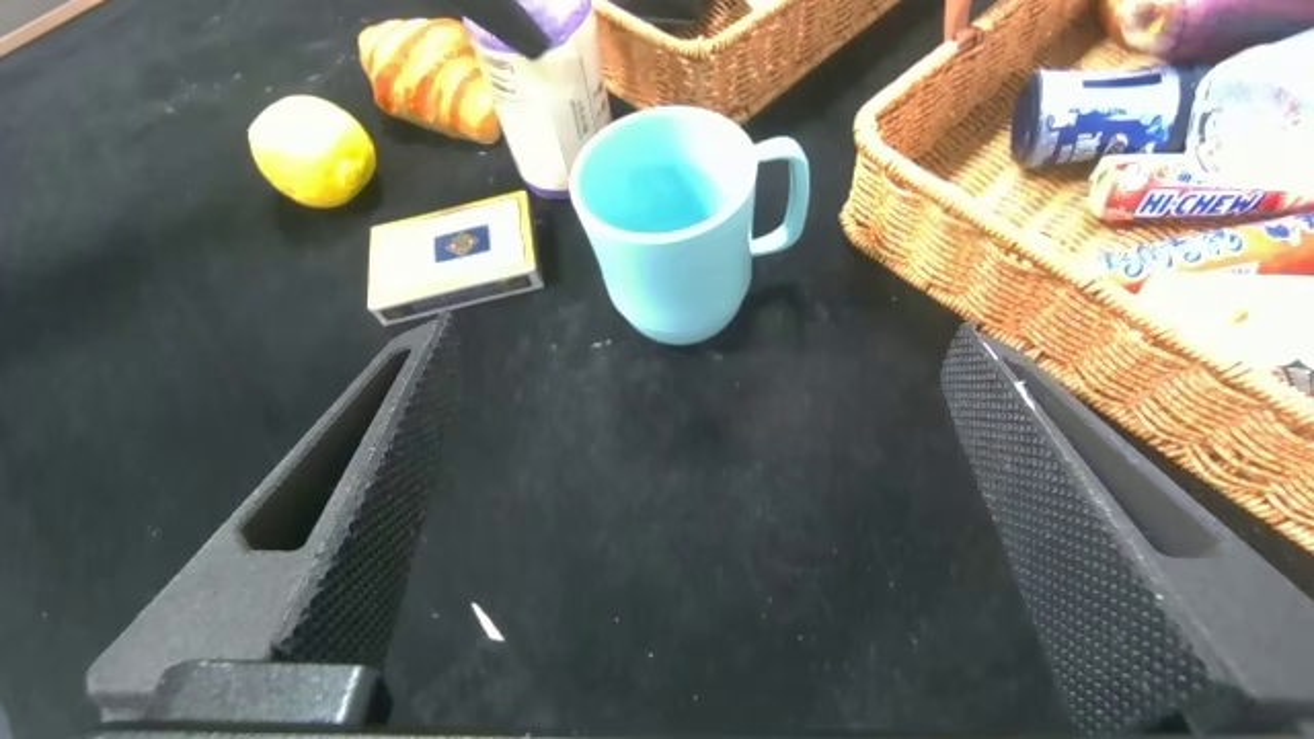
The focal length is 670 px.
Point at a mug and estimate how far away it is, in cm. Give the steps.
Location: (668, 196)
Edges: (594, 138), (753, 265)
Size in the image = sqrt((753 - 594)^2 + (265 - 138)^2) = 203 px
Actual size ≈ 9.4 cm
Distance = focal length * actual size / size in the image = 670 * 9.4 / 203 = 31.0 cm
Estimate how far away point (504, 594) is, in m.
0.30
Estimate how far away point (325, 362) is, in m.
0.38
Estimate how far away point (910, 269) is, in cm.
34.7
